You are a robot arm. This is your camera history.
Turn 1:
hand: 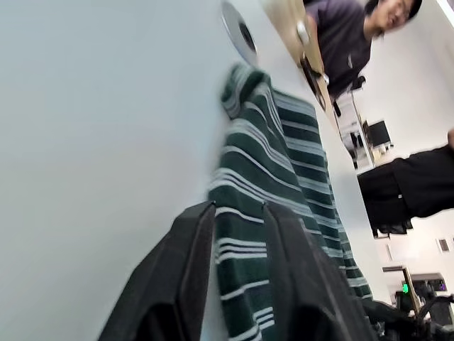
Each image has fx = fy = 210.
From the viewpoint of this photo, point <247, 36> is eleven inches away.
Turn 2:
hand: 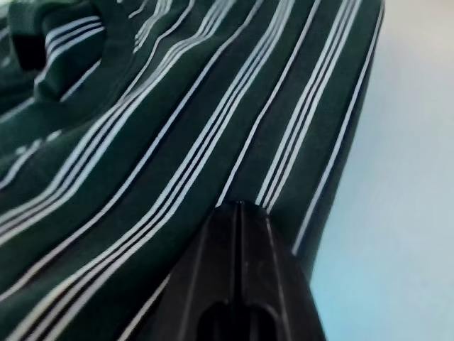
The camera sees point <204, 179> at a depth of four inches.
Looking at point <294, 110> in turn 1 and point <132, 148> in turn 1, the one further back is point <294, 110> in turn 1.
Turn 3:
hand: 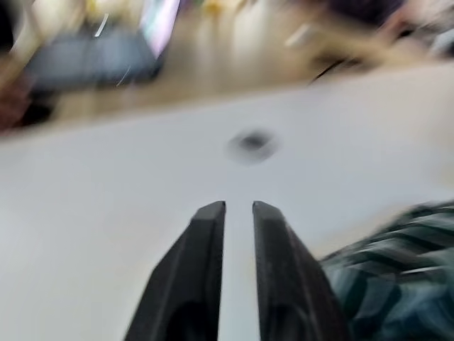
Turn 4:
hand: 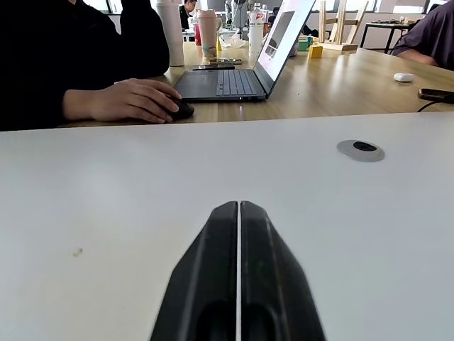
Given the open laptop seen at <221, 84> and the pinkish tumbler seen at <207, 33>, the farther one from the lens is the pinkish tumbler.
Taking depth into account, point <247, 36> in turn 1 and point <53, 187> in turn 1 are eleven inches apart.
